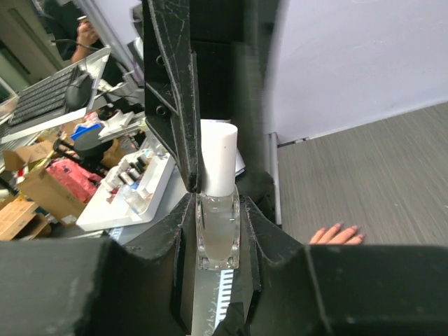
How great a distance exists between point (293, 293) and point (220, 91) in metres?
0.152

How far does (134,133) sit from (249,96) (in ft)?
4.123

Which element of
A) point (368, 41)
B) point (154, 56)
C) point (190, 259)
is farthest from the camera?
point (368, 41)

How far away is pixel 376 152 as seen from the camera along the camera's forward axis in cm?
61.0

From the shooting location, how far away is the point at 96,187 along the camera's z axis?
264.1cm

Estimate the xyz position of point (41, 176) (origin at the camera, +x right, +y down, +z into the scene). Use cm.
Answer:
(-144.9, 7.1, 214.4)

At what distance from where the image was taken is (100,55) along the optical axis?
2.171 ft

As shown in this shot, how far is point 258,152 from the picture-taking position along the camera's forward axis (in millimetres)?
132

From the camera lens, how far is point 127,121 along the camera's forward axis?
130.7 centimetres

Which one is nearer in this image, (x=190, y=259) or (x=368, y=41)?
(x=190, y=259)

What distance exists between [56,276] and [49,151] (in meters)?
3.126

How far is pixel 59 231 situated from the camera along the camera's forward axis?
241.2 cm

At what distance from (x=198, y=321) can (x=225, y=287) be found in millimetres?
74

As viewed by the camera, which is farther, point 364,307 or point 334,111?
point 334,111

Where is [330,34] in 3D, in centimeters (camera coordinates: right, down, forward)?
(24.4, -31.0, 63.2)

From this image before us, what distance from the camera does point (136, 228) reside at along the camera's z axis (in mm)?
754

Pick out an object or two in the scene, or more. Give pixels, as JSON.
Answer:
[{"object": "clear bottle", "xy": [218, 234]}]

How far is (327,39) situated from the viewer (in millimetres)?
639
